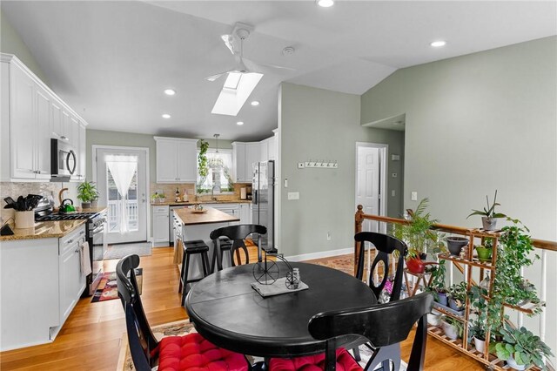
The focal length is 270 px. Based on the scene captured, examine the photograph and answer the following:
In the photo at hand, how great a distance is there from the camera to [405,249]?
6.16 ft

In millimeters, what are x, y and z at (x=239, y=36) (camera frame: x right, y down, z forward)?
(-432, -1666, 3018)

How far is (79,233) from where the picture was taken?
3072 mm

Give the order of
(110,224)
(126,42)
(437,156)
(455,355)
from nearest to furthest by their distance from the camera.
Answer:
(455,355) < (126,42) < (437,156) < (110,224)

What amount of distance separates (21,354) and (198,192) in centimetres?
456

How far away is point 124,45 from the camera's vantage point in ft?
10.3

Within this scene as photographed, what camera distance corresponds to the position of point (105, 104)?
4562mm

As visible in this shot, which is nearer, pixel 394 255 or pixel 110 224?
pixel 394 255

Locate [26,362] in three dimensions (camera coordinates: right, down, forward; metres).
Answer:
(-1.98, 1.39, 2.13)

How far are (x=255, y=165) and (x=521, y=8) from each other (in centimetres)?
452

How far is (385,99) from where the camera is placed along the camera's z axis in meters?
4.68

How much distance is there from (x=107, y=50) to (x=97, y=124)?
2848 millimetres

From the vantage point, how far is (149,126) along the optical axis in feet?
18.7

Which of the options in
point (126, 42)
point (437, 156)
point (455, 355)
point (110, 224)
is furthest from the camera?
point (110, 224)

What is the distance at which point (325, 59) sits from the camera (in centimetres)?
387

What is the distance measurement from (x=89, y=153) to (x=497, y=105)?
23.2 ft

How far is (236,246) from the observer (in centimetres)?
243

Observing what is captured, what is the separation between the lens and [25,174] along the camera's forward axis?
2.50 m

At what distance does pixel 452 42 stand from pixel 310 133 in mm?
2303

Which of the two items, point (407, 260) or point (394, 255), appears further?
point (394, 255)

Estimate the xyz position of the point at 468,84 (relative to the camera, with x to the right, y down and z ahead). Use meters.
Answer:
(2.51, -1.33, 3.57)

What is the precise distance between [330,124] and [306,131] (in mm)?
528
